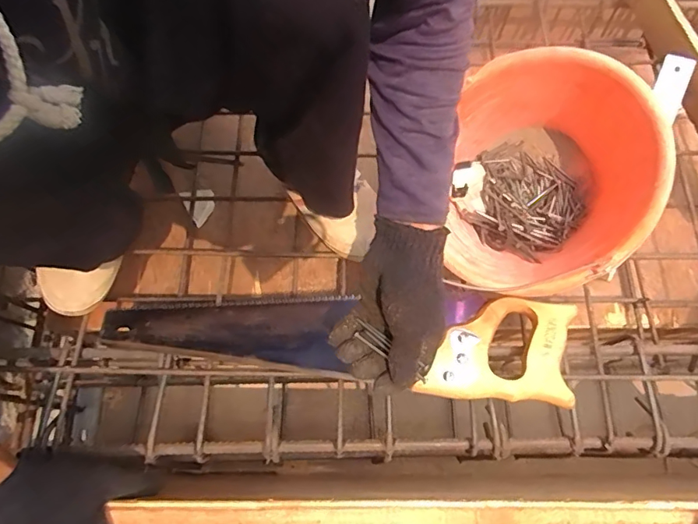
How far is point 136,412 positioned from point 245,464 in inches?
7.89

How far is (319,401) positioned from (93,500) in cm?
39.8

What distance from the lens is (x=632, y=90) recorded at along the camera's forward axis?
45.5cm

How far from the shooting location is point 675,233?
2.279 feet

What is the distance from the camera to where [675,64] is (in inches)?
25.29

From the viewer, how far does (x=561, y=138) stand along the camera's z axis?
0.62 m

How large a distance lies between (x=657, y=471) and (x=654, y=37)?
0.67m

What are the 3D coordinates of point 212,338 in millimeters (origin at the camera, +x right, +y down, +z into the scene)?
(-157, 88, 554)

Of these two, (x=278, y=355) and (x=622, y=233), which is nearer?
(x=622, y=233)

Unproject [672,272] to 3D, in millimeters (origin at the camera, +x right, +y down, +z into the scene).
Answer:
(452, 15, 676)

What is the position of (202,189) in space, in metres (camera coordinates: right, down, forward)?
(-0.215, -0.105, 0.708)

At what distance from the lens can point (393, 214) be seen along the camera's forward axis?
0.41 metres

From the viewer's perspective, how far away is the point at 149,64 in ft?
0.88

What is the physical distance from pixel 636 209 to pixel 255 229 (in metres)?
0.47

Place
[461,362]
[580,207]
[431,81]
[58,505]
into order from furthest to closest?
[580,207] > [461,362] > [58,505] > [431,81]

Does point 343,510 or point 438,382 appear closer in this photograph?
point 343,510

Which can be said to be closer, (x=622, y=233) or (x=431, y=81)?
(x=431, y=81)

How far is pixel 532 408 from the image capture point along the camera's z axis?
32.13 inches

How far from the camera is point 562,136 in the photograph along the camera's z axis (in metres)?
0.61

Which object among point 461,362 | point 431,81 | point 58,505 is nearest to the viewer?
point 431,81

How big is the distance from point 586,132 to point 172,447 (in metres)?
0.59

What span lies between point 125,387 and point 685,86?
0.94m

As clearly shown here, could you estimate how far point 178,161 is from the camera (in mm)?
501
